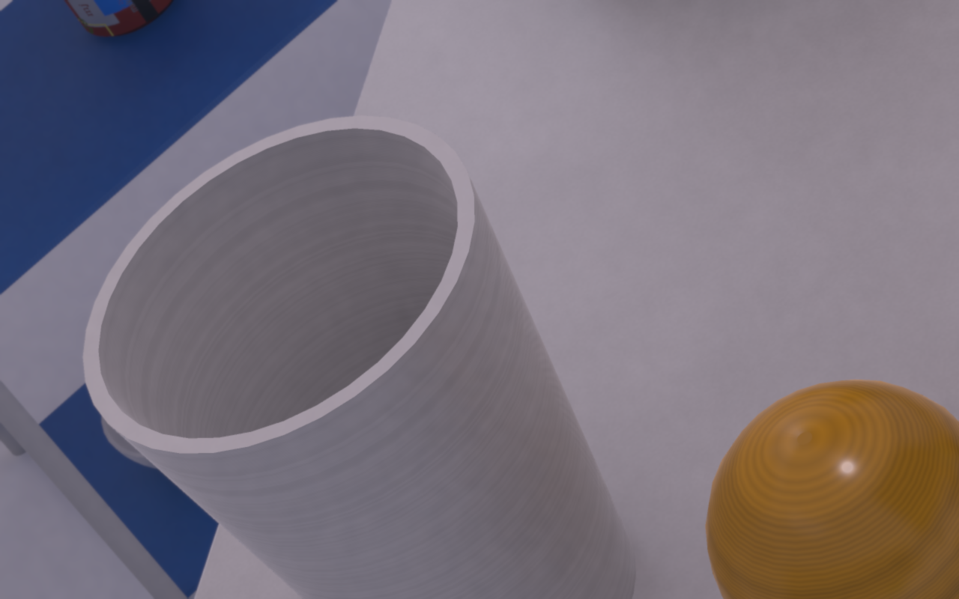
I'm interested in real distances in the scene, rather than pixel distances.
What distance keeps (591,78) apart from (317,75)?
165.3 cm

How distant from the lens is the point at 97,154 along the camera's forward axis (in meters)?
1.774

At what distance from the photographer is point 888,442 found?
44.0 centimetres

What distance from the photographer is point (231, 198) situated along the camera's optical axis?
48.4 cm

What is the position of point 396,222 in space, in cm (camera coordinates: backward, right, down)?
(-48.6, -1.5, -1.3)

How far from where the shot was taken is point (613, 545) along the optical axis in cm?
49.7

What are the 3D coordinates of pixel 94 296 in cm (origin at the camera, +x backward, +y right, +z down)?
(-218.3, -30.4, -0.2)

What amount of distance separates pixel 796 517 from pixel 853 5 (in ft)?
0.588

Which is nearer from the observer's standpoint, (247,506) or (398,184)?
(247,506)

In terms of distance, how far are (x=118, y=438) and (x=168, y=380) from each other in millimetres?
1525

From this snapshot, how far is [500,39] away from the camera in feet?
2.073

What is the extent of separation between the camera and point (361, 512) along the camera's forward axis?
44.7 cm

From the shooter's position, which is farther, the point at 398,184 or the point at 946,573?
the point at 398,184

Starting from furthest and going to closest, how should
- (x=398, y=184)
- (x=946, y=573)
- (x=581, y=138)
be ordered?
(x=581, y=138), (x=398, y=184), (x=946, y=573)

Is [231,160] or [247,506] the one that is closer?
[247,506]

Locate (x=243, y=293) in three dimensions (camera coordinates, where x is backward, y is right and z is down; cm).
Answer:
(-49.2, -4.2, -0.1)

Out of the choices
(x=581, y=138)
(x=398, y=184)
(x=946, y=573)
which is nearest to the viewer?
(x=946, y=573)

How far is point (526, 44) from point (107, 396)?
7.89 inches

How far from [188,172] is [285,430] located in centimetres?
182.4

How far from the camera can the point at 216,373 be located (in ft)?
1.610

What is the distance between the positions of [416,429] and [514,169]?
0.168m

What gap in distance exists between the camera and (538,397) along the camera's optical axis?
46.5 centimetres

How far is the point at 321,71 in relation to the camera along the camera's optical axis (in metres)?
2.250
